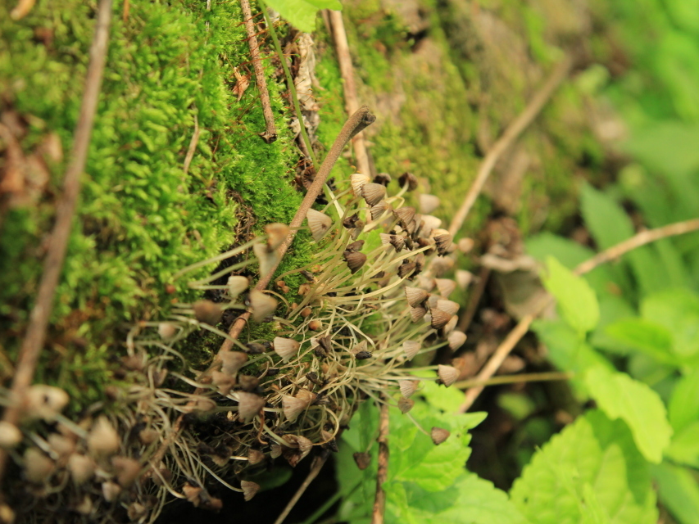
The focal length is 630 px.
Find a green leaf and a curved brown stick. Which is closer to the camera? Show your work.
Green leaf: pixel (587, 484), depth ~ 28.9 cm
Curved brown stick: pixel (306, 205), depth ~ 24.7 cm
Compare the depths: 24.7 < 28.9
Answer: curved brown stick
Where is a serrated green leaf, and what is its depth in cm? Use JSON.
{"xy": [632, 408], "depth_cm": 30.8}
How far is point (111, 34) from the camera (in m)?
0.217
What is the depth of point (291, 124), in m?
0.266
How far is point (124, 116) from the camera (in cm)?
21.9
